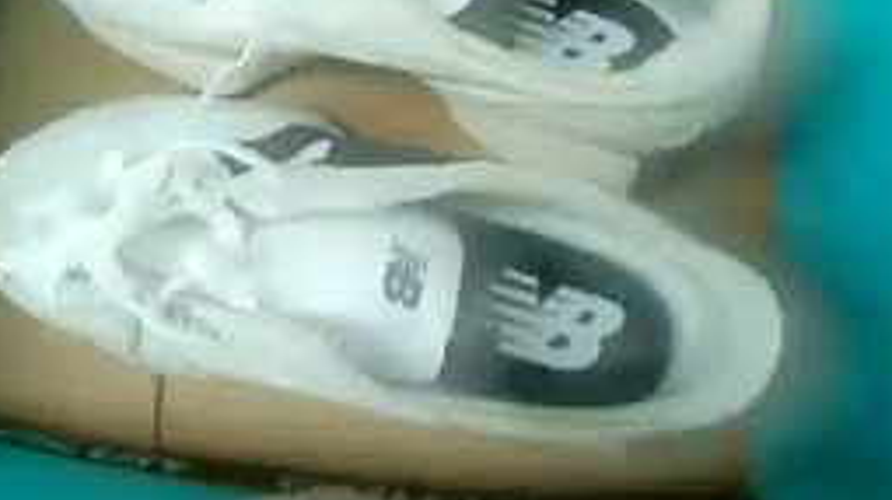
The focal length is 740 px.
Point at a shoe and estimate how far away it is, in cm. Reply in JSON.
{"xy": [218, 239], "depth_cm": 19.2}
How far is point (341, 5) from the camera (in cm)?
19.4
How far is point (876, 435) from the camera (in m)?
0.218
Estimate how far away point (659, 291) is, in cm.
25.5
